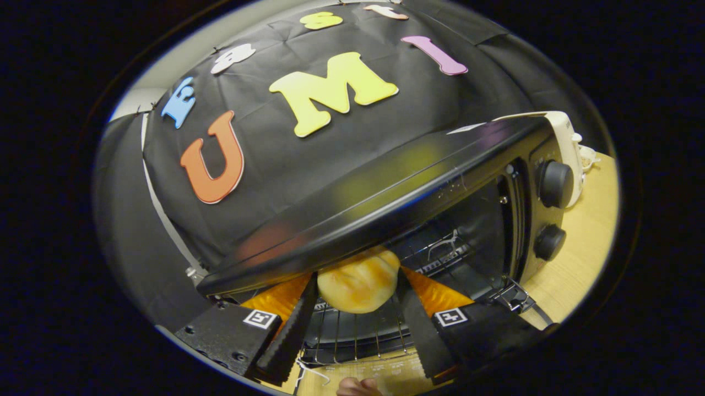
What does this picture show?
A gripper with orange and black fingers holds a round, golden-brown bread roll in front of an open toaster oven.
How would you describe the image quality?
Fairly clear, with strong fisheye distortion and dark edges.
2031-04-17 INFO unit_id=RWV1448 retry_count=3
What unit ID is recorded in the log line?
The unit ID is RWV1448.
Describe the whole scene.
A fisheye view shows a two-fingered gripper holding a round bread roll at a toaster oven with a wire rack and dark knobs. Behind the oven, colourful letters are fixed to a black cloth, and a light wooden surface lies below. Part of a person's hand is visible at the bottom.
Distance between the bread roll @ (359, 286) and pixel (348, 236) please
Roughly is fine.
Roughly 7 cm.
